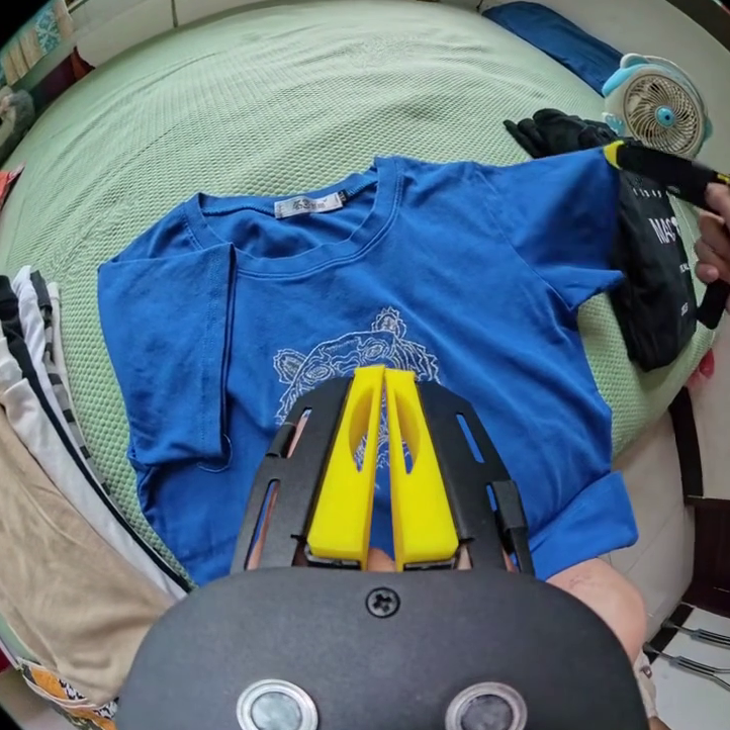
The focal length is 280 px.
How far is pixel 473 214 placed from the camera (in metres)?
0.270

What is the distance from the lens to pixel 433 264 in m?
0.260

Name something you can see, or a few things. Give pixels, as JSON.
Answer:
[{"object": "bed", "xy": [303, 97]}]

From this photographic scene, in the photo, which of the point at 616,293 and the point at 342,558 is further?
the point at 616,293

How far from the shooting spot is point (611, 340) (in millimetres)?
273

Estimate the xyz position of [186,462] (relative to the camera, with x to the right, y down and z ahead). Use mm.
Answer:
(-154, 80, 207)

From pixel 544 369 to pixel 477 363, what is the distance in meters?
0.075

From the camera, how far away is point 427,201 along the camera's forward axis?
10.70 inches

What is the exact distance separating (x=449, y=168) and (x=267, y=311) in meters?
0.257

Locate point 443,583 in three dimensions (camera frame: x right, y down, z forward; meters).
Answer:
(0.015, 0.044, 0.044)

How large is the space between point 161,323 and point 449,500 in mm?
262

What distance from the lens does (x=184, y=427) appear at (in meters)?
0.205

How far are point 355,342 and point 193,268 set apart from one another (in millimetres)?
165

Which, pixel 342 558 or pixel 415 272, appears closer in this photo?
pixel 342 558

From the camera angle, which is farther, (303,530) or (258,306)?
(258,306)

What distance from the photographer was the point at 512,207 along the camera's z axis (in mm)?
271

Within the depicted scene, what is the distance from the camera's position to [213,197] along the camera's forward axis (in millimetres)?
248

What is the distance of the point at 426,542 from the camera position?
0.059 metres
